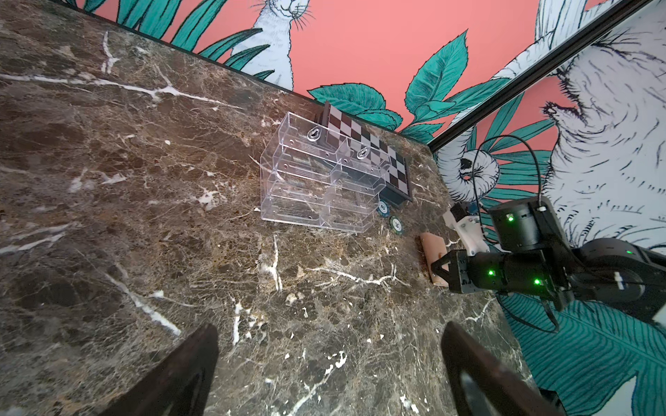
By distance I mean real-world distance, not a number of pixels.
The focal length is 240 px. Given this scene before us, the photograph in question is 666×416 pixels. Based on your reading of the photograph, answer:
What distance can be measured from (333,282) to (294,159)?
17.9 centimetres

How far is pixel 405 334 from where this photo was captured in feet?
1.32

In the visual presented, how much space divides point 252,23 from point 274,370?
0.48 meters

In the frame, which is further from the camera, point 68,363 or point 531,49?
point 531,49

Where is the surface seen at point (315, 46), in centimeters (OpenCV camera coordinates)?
(-3.5, -29.7, 45.3)

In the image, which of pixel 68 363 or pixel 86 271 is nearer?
pixel 68 363

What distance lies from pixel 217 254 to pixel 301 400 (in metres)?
0.18

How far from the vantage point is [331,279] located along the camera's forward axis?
1.173 ft

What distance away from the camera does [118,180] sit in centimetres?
24.4

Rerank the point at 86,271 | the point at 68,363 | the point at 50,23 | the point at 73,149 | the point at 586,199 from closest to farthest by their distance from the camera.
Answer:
the point at 68,363, the point at 86,271, the point at 73,149, the point at 50,23, the point at 586,199

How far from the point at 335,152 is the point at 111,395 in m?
0.33

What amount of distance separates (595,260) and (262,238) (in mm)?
403

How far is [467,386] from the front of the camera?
0.08 meters

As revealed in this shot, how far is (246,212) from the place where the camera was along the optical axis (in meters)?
0.32

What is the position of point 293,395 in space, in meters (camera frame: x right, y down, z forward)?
(-0.044, 0.193, 0.265)

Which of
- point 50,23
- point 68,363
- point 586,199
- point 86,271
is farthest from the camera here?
point 586,199

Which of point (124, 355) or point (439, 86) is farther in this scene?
point (439, 86)

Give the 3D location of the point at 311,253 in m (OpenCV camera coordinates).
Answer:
(-0.034, 0.063, 0.354)

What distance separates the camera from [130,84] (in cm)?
29.2

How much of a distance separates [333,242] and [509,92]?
0.72 metres

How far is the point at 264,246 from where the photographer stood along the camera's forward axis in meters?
0.31

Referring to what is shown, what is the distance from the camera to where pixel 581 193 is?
0.59 m

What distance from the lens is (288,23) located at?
0.40 meters
